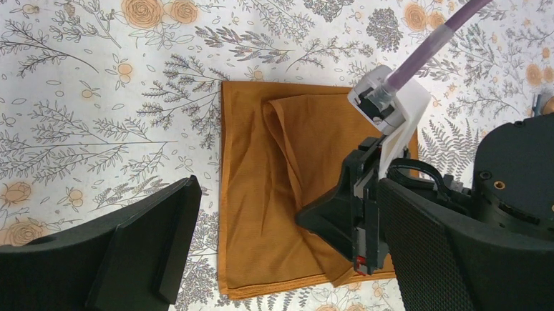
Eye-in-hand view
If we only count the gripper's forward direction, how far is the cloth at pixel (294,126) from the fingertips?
Looks like 16.9 centimeters.
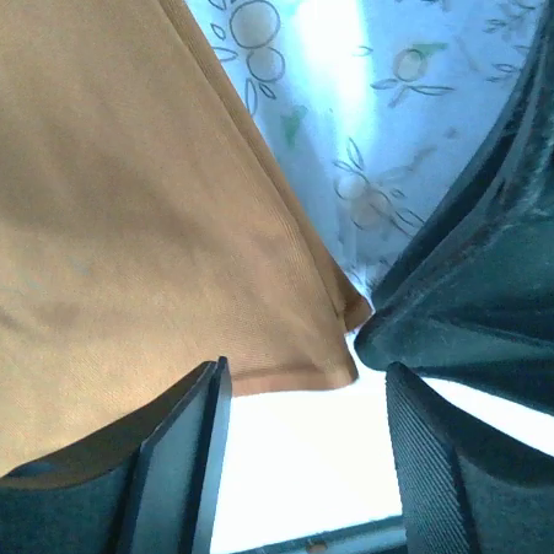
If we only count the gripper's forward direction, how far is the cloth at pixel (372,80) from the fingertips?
Looks like 5.9 centimeters.
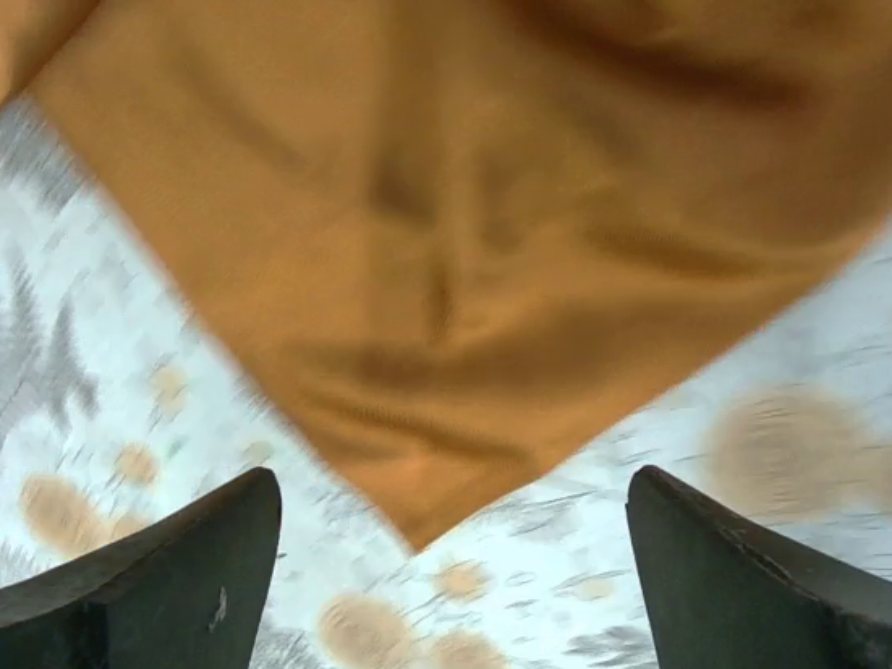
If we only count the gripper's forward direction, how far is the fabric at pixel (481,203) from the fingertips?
Looks like 9.3 centimeters.
